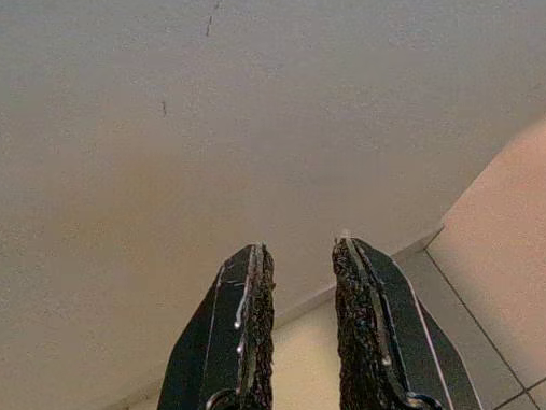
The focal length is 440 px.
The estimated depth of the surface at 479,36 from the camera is 26.6 centimetres.
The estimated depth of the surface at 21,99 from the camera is 14.8 centimetres.
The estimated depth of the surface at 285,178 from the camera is 28.4 centimetres.
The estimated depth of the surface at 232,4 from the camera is 16.2 centimetres.
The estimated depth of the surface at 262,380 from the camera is 8.2 centimetres.
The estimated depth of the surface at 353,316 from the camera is 8.7 centimetres.
